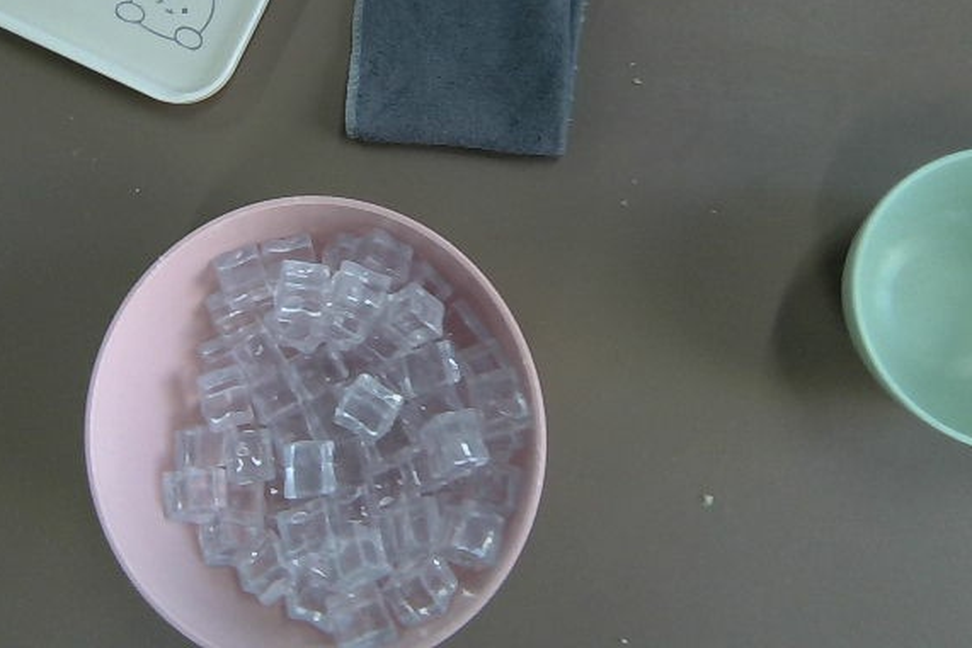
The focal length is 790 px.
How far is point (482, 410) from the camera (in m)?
0.355
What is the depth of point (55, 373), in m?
0.451
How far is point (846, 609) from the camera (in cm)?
38.6
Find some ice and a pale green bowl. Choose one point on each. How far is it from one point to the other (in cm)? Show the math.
Ice: at (368, 409), depth ≈ 36.7 cm
Pale green bowl: at (909, 261), depth ≈ 39.3 cm
Offset across the image ≈ 27.7 cm
Depth offset = 39.3 - 36.7 = 2.6 cm
Straight-line distance = √(offset across the image² + depth offset²) = √(27.7² + 2.6²) = 27.8 cm
